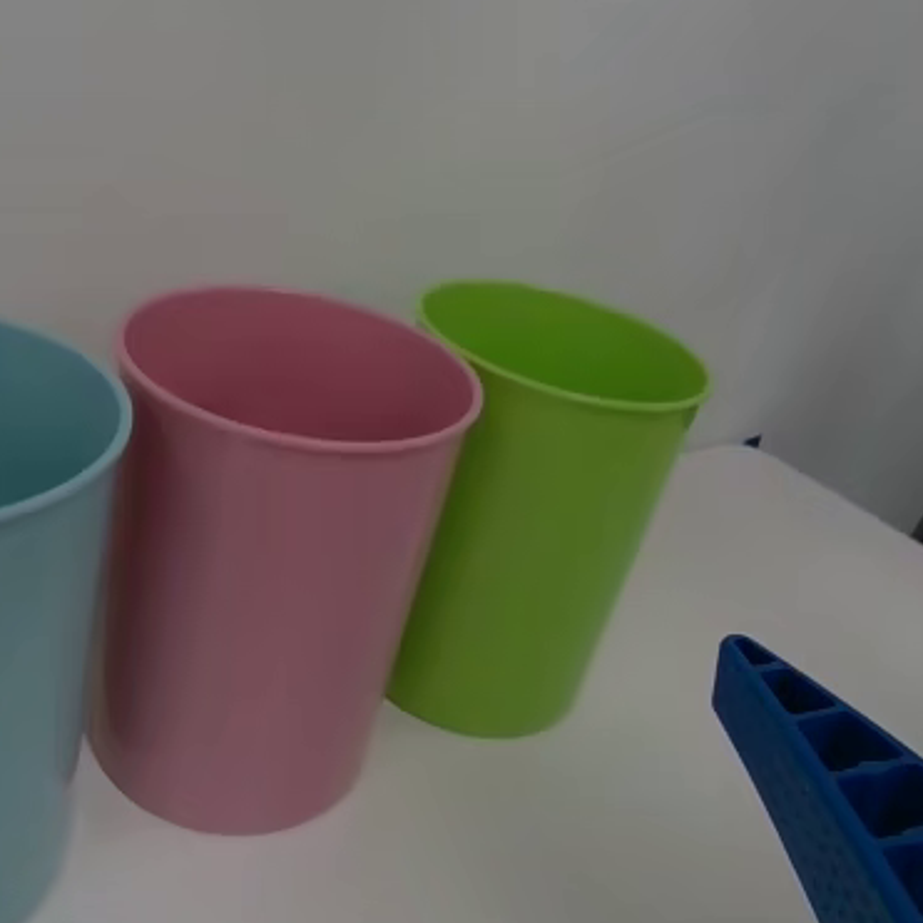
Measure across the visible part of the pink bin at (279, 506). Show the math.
Physical span ≈ 26.4 cm
Edges: (266, 830), (306, 294)
Span in pixels = √((306 - 266)² + (830 - 294)²) = 537 px
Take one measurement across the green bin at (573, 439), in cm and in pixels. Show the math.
Physical span ≈ 25.9 cm
Edges: (532, 729), (568, 298)
Span in pixels = √((568 - 532)² + (729 - 298)²) = 433 px
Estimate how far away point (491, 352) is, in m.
0.615
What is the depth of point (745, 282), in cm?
89.1
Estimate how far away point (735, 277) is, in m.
0.879
